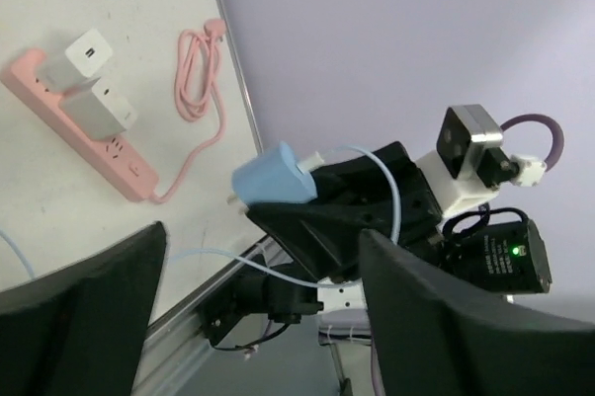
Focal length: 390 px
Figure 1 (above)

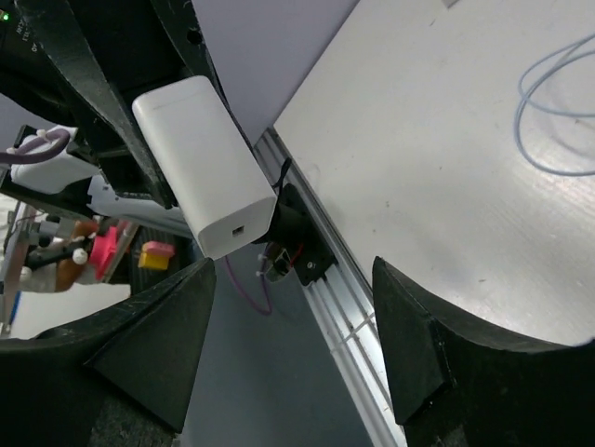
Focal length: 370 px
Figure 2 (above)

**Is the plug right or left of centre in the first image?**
Left

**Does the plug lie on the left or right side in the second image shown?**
Left

